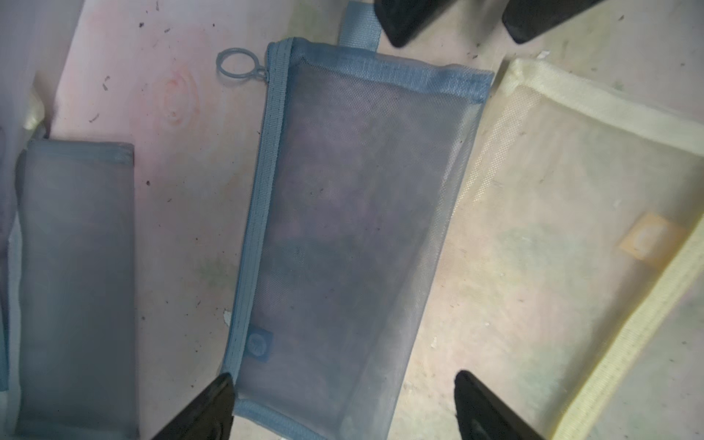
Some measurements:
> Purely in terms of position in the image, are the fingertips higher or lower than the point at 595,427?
In the image, the fingertips appear higher than the point at 595,427.
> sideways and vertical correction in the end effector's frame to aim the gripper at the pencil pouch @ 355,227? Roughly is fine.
1 centimetre right; 2 centimetres up.
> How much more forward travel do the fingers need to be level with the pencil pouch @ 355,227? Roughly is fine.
7 centimetres.
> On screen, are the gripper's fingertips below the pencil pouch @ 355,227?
Yes.
